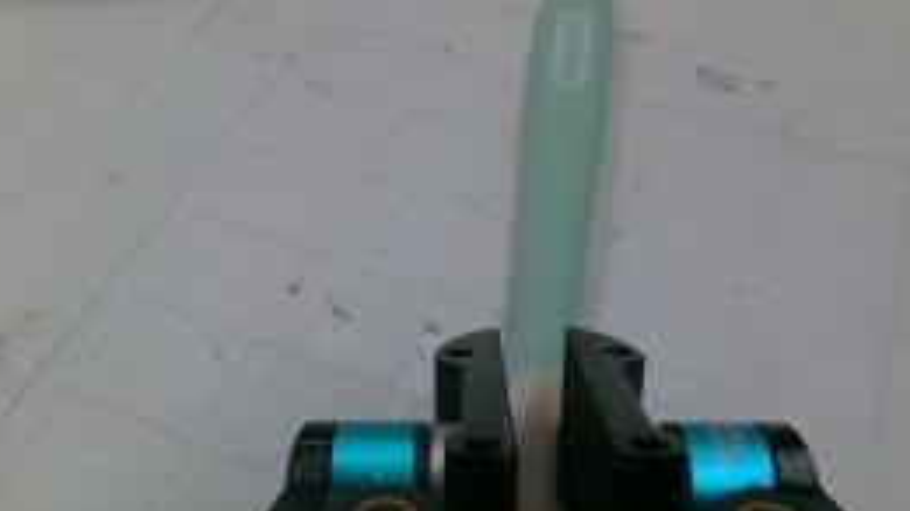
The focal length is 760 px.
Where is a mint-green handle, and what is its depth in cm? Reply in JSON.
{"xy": [568, 54], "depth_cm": 15.7}
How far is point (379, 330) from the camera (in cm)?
12.5
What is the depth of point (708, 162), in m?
0.14
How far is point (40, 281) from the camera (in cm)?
13.2
